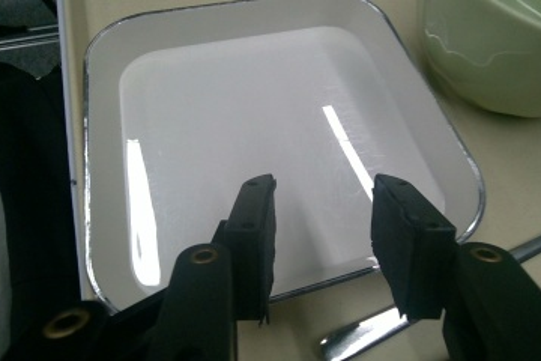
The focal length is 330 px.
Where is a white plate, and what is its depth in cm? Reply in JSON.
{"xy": [241, 91], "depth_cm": 17.2}
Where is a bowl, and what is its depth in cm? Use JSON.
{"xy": [520, 53], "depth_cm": 11.9}
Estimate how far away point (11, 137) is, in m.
0.248
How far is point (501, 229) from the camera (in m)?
0.143
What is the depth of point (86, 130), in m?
0.151
